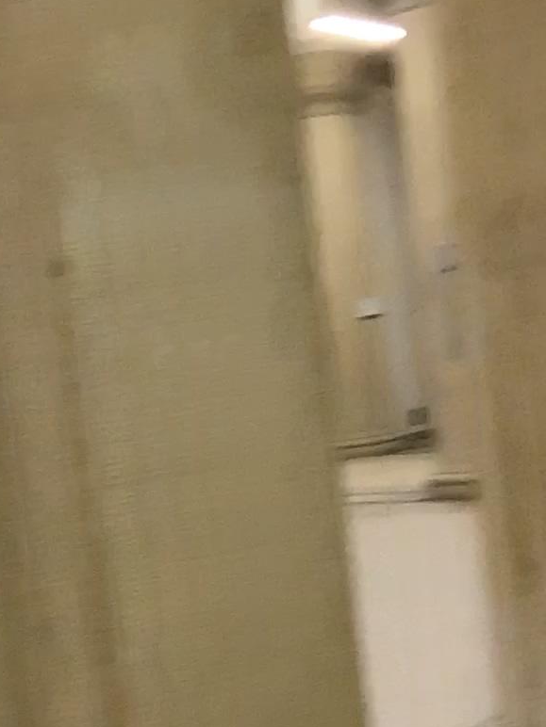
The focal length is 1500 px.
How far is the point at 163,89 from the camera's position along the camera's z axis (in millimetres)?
1882

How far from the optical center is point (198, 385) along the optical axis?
6.21 ft

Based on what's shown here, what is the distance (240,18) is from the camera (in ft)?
6.65

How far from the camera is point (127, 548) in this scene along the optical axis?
175cm

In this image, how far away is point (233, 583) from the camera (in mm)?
1913

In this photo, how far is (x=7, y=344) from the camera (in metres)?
1.70

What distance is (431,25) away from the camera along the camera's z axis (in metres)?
4.24

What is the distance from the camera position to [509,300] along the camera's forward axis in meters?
4.09

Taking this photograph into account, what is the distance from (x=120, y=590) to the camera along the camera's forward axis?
1.73 metres
